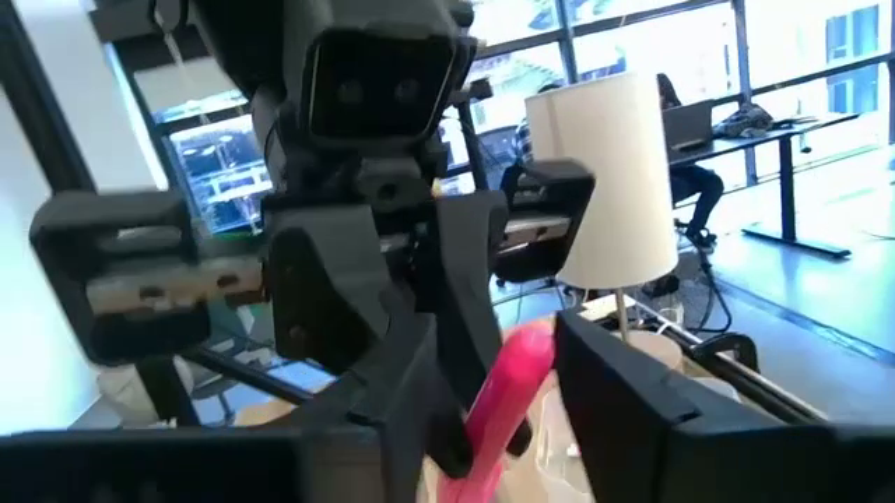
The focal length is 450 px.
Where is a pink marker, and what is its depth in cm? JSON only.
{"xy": [523, 363], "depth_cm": 10.0}
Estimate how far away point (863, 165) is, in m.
3.693
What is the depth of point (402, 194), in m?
0.161
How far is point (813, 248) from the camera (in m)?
2.855
